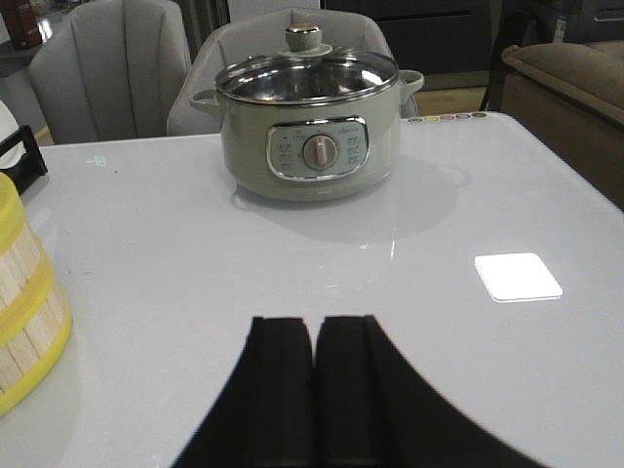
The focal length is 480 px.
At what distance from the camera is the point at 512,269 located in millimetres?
483

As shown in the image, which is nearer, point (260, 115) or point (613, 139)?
point (260, 115)

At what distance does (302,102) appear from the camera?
0.531 metres

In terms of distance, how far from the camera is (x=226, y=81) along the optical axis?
0.634m

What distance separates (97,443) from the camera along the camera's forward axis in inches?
13.82

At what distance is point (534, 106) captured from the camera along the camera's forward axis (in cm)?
147.2

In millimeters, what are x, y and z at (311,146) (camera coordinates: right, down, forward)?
(3, -86, 545)

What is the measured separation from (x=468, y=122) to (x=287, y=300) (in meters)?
0.527

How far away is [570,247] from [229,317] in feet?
1.187

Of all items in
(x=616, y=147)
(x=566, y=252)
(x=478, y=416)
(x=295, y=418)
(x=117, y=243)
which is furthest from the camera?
(x=616, y=147)

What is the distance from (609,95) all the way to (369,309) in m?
1.043

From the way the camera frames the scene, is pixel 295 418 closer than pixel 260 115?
Yes

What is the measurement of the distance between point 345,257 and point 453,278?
0.113 m

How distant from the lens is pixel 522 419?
34.2 centimetres

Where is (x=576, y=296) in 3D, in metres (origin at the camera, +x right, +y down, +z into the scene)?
(0.246, 0.068, 0.446)

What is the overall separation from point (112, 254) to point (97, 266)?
0.024 meters

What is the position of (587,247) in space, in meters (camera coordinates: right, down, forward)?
(0.293, 0.026, 0.510)

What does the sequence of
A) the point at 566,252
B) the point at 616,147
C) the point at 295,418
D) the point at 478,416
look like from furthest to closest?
the point at 616,147, the point at 566,252, the point at 478,416, the point at 295,418

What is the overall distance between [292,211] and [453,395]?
0.318 m

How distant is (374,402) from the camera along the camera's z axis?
8.8cm

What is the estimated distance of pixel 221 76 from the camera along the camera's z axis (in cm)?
64.1

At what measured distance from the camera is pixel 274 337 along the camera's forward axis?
0.105 metres
